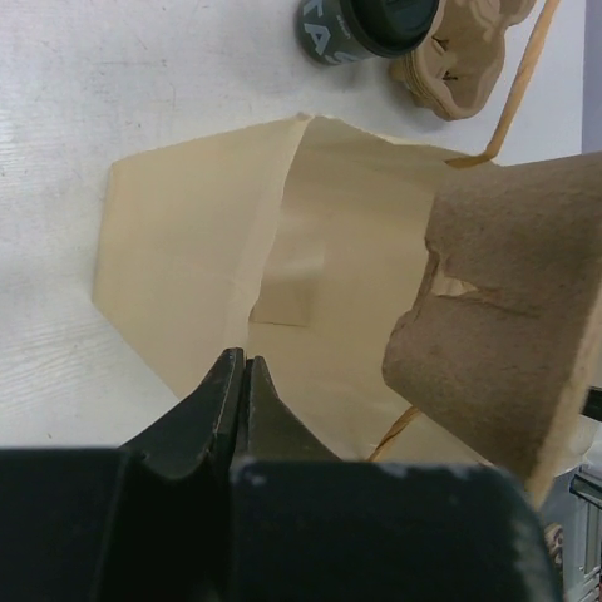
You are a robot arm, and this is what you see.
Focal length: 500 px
Q: How much lateral travel brings the tool tip in line with the black lid at (395, 24)?
A: right 3.9 in
Q: Estimate how much forward motion is left before the fingertips draw level with the black lid at (395, 24).
A: around 11.9 in
